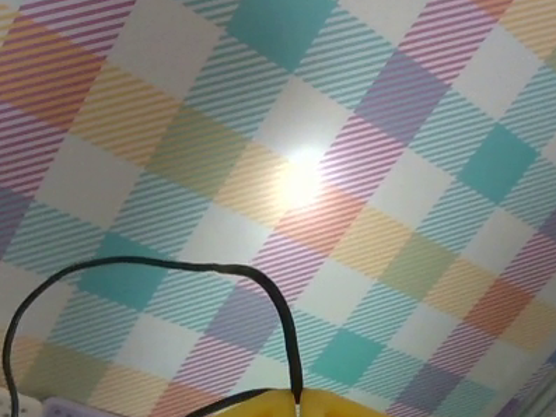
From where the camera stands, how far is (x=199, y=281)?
699 mm

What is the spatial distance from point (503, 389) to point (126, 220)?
0.696 meters

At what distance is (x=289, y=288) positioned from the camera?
733mm

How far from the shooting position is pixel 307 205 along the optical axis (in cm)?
68.3

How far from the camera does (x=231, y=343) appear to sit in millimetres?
754

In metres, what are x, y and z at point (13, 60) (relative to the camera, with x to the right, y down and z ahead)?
(-0.257, -0.144, 0.541)

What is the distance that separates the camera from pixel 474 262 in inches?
30.84

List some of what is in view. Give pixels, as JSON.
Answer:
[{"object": "black cable", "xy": [139, 260]}]

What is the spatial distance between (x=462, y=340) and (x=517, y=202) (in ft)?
0.791

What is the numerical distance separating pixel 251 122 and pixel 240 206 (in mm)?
105

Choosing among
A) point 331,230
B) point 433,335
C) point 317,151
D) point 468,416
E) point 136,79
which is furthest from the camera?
point 468,416

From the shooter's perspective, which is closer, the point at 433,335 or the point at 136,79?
the point at 136,79

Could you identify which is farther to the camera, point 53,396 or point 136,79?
point 53,396

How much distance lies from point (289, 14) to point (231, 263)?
0.306 metres

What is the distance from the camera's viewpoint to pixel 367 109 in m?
0.644

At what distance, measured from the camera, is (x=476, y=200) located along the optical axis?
2.414 ft

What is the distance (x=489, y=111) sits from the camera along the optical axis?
67.9 centimetres

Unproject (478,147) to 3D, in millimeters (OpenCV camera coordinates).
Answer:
(258, -78, 699)
